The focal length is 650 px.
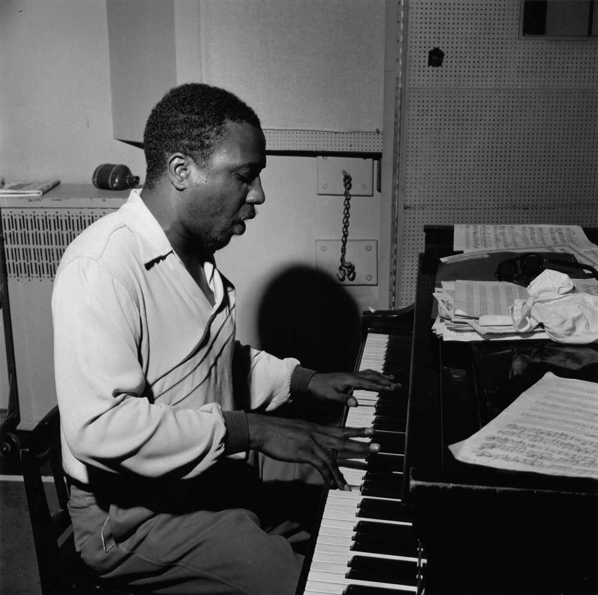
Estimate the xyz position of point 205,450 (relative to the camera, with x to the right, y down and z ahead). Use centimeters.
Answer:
(-17, 28, 119)

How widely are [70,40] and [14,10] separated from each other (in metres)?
0.28

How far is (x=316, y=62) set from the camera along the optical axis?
260 centimetres

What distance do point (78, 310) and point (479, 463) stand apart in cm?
72

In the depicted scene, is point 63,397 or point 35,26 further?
point 35,26

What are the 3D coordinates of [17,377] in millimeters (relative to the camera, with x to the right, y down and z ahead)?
(-1291, 368, 2971)

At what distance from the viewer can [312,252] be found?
299cm

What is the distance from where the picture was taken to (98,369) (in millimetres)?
1118

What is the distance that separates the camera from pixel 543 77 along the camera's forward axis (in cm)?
244

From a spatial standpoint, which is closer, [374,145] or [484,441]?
[484,441]

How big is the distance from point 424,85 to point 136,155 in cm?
143

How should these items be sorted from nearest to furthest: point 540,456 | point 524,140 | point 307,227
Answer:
point 540,456 → point 524,140 → point 307,227

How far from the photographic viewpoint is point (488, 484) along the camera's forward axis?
2.40ft

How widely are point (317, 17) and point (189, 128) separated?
1.46 metres

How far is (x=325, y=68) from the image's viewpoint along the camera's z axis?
103 inches

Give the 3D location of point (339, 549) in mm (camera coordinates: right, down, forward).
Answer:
(66, 414, 1064)

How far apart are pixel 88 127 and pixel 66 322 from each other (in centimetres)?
223

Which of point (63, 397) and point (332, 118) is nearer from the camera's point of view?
point (63, 397)

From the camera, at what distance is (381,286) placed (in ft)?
8.94

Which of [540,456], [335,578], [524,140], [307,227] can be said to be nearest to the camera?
[540,456]

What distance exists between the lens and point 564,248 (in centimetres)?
169

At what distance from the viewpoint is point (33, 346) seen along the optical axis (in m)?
2.93

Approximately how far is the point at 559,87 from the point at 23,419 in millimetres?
2689
